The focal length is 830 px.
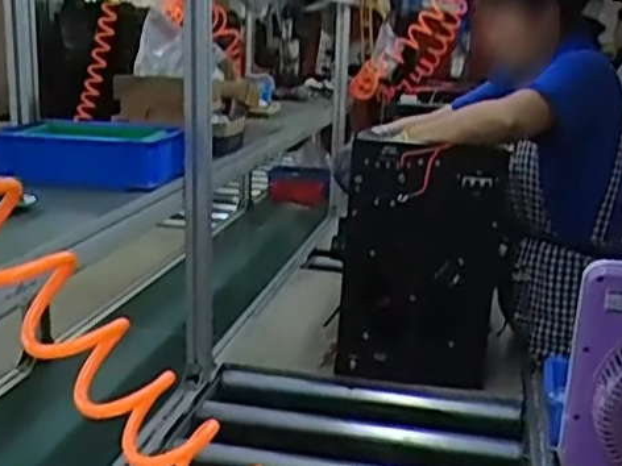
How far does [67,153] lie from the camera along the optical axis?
1.312 metres

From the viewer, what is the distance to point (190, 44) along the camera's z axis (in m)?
1.390

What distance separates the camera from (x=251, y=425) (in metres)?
1.367

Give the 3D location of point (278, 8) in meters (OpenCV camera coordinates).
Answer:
(-0.097, -0.676, 2.508)

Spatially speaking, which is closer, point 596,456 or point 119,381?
point 596,456

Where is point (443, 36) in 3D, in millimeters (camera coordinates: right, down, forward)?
(362, -539, 2282)

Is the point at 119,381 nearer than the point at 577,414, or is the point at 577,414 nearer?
the point at 577,414

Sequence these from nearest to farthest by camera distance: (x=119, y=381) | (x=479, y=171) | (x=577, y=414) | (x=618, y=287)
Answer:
(x=618, y=287)
(x=577, y=414)
(x=479, y=171)
(x=119, y=381)

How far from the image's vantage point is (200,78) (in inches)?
53.39

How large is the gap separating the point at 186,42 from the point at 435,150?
1.529ft

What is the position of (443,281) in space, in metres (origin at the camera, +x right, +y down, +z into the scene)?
(0.228, 0.083, 1.437)

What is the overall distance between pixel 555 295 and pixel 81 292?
0.974m

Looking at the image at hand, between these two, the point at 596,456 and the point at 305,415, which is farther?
the point at 305,415

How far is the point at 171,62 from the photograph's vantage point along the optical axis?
1.696m

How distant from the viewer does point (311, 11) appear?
2.430m

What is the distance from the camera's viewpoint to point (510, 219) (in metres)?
1.460

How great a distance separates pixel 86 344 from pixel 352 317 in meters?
0.981

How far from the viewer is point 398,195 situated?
133.4cm

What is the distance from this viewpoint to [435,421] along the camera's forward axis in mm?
1465

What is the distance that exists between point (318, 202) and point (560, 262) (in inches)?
45.61

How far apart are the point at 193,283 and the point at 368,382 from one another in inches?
14.16

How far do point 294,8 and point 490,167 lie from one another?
1.315 m

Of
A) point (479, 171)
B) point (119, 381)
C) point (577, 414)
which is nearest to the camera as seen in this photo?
point (577, 414)
